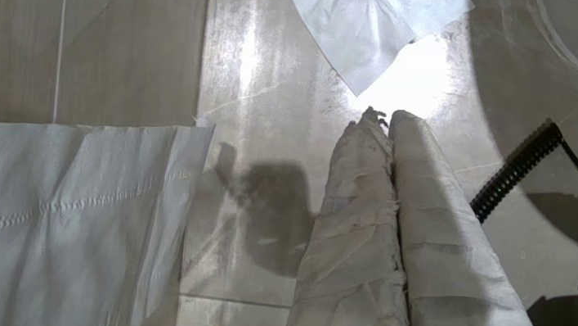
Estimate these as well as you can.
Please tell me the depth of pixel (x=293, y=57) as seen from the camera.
~23.1 inches.
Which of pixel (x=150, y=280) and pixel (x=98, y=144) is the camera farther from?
Pixel (x=150, y=280).
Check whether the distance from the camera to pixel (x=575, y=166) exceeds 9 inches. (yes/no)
Yes.
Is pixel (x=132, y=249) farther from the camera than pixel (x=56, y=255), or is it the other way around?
Pixel (x=132, y=249).
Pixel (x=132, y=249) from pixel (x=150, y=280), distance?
~1.3 inches.
